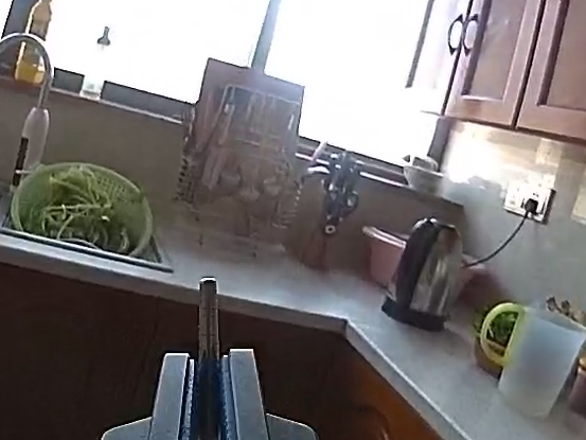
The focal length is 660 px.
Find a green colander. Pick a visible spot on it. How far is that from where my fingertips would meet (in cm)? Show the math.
Where the fingertips would meet: at (198, 376), depth ≈ 13.1 cm
Green colander: at (75, 200), depth ≈ 139.9 cm
Ahead = object depth − fingertip depth = 139.9 − 13.1 = 126.8 cm
Right of the fingertips ≈ -26.7 cm
Down from the fingertips ≈ -4.4 cm
Total distance = √(ahead² + right² + down²) = √(126.8² + (-26.7)² + (-4.4)²) = 129.7 cm
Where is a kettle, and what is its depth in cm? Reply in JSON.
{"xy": [423, 286], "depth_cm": 132.6}
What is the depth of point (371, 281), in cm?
161.4
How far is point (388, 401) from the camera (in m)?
1.030
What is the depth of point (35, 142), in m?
1.488
